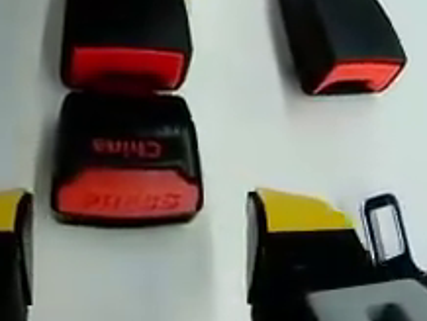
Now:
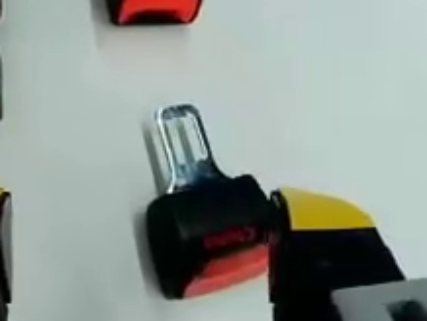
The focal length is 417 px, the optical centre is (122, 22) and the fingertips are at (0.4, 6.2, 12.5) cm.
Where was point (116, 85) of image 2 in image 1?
[306, 165]
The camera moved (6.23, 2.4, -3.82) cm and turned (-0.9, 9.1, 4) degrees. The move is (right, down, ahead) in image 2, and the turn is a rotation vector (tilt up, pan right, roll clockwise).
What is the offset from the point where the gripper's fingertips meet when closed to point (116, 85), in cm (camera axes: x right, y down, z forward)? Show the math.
In image 1: (306, 165)
Lens distortion: too large to triangulate
Depth ≈ 20.7 cm
Right of the camera = (x − centre x) × depth / focal length = (116 − 122) × 20.7 / 417 = -0.3 cm
Down from the camera = (y − centre y) × depth / focal length = (85 − 22) × 20.7 / 417 = 3.1 cm
From the fingertips = (right, down, depth) − fingertips = (-0.3, 3.1, 20.7) − (0.4, 6.2, 12.5) = (-0.7, -3.1, 8.2) cm
If I closed now, would that point be between the fingertips? no
